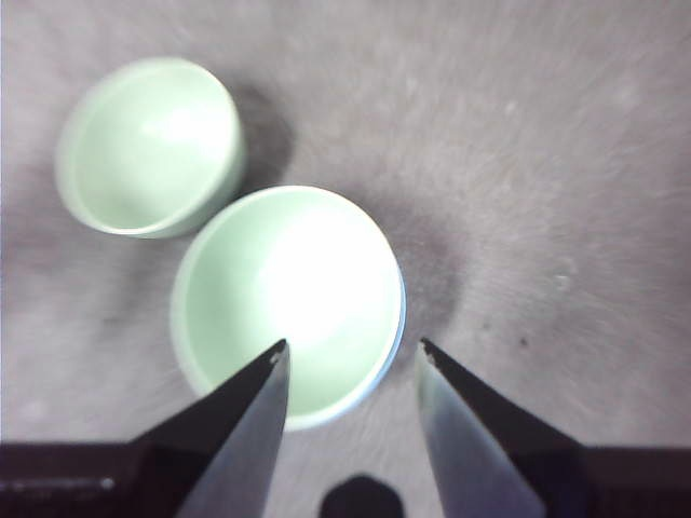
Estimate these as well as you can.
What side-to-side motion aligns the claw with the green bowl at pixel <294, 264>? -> left by 1.6 in
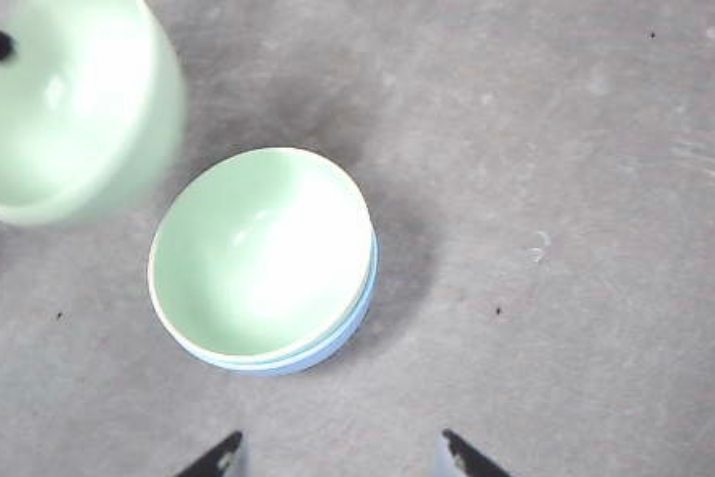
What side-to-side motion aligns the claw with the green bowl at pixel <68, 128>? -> left by 6.6 in
